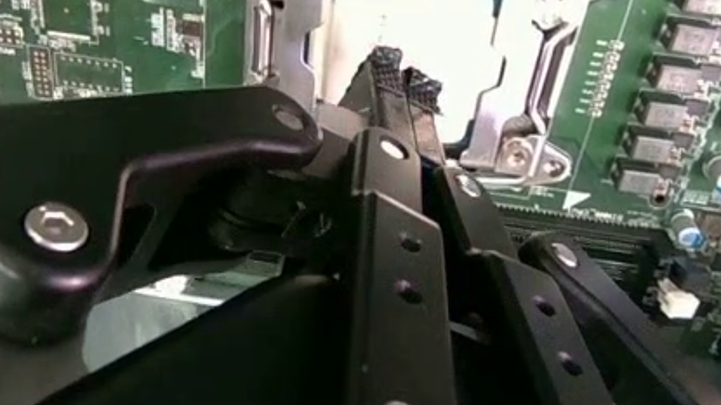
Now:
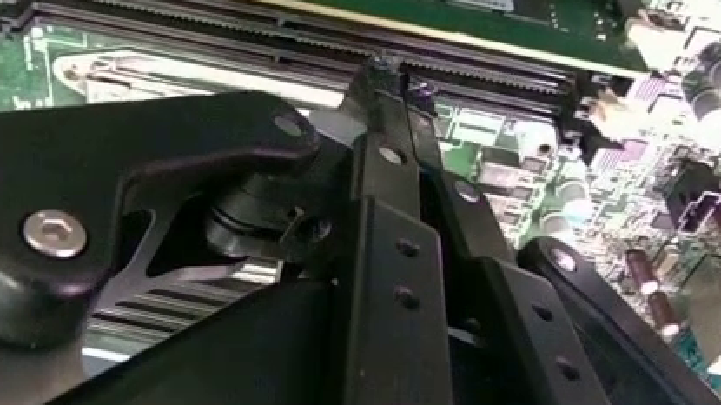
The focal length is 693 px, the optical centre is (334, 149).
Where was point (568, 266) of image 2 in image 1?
on the gripper
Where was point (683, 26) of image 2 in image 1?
out of view
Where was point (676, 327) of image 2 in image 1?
out of view
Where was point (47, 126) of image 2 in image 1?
on the gripper
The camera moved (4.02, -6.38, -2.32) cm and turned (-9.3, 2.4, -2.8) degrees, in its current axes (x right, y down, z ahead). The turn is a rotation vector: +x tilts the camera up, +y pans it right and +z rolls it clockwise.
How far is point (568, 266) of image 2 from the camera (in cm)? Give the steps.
In image 1: it moves with the camera, so can't triangulate
Estimated depth: about 11.5 cm
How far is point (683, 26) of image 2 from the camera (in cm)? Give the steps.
In image 1: out of view, so can't triangulate
Estimated depth: about 15.5 cm
